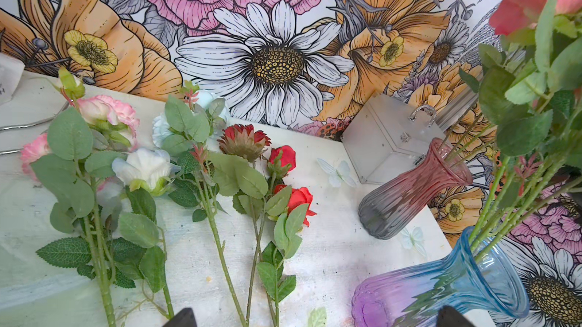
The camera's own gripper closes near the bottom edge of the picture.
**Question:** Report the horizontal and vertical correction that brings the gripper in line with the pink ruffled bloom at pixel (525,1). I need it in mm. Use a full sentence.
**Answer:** The end effector points straight at the pink ruffled bloom at pixel (525,1) after shifting 177mm right and 124mm up.

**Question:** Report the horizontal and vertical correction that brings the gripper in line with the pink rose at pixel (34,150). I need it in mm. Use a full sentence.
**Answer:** The end effector points straight at the pink rose at pixel (34,150) after shifting 301mm left and 1mm up.

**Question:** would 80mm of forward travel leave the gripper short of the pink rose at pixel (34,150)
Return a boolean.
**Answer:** true

